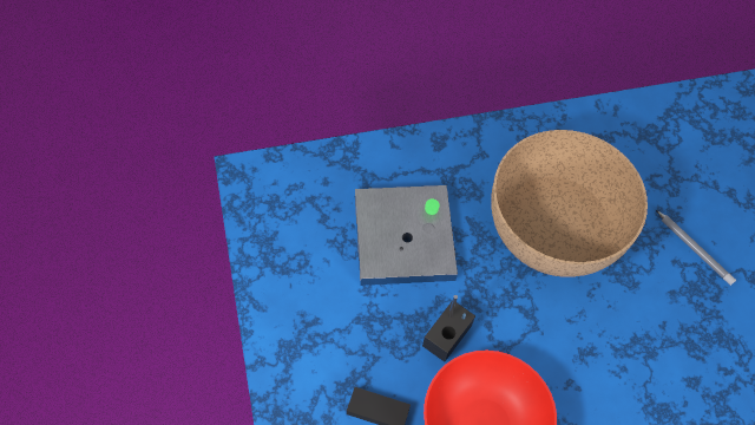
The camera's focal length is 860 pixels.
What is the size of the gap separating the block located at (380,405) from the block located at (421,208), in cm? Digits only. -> 14.5
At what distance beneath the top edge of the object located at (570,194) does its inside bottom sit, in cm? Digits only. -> 8.3
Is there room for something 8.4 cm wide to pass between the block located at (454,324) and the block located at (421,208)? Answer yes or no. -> No.
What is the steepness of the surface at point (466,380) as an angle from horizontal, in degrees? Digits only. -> 42
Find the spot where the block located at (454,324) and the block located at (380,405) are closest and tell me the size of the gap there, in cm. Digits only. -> 7.7
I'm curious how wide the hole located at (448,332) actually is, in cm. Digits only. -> 1.8
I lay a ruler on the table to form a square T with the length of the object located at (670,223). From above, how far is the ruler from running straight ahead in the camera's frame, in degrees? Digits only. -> 51
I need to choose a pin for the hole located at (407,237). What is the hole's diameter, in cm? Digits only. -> 1.5
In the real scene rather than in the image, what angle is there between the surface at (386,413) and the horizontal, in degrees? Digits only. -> 0
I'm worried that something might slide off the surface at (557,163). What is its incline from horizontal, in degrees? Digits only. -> 64
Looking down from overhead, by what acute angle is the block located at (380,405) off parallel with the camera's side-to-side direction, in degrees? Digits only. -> 18
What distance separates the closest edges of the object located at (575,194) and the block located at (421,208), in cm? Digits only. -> 5.7
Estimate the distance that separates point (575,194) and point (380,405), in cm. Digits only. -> 42.1
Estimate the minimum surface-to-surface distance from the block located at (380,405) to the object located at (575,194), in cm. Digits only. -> 24.1
